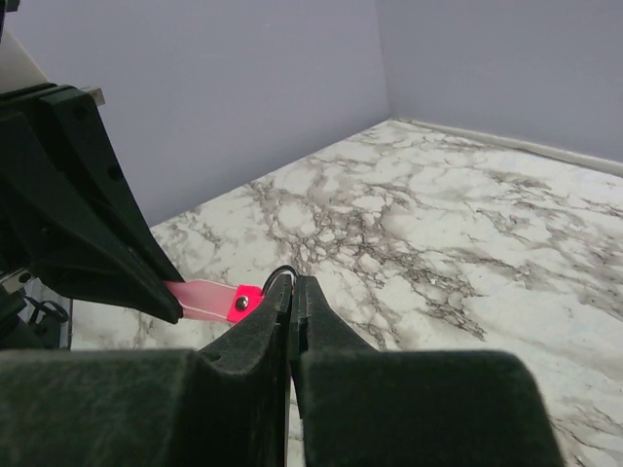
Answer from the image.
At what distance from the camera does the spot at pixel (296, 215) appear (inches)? 24.2
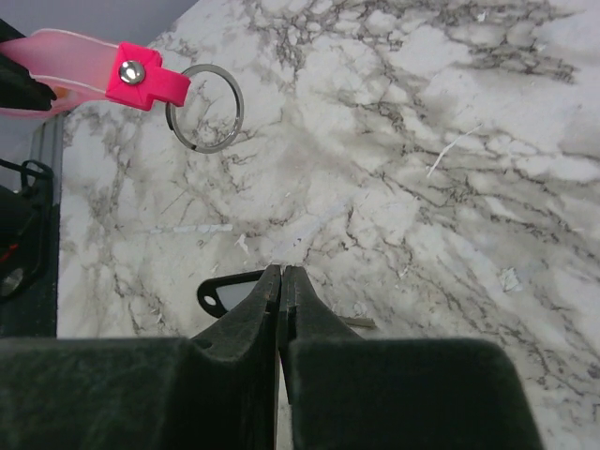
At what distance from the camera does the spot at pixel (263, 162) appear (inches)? 11.0
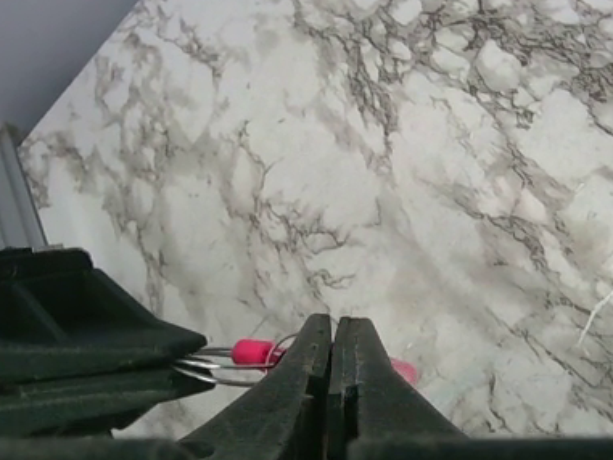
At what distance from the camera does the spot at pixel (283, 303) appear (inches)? 16.1
